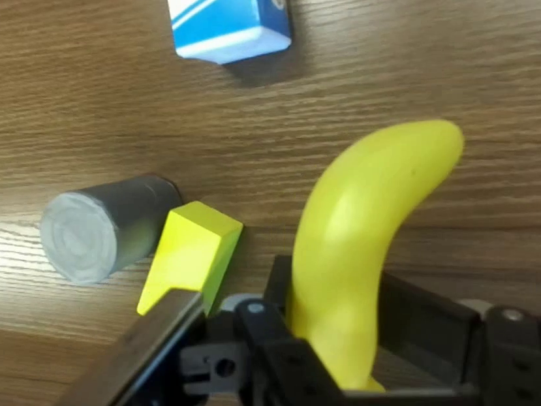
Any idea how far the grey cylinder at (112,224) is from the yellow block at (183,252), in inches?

1.6 in

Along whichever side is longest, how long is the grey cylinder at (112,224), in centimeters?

5.8 cm

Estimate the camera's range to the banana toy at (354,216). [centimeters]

14.0 cm

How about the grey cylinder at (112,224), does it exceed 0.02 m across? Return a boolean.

true

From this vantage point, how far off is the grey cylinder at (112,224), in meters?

0.209 m

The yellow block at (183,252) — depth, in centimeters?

23.5 cm

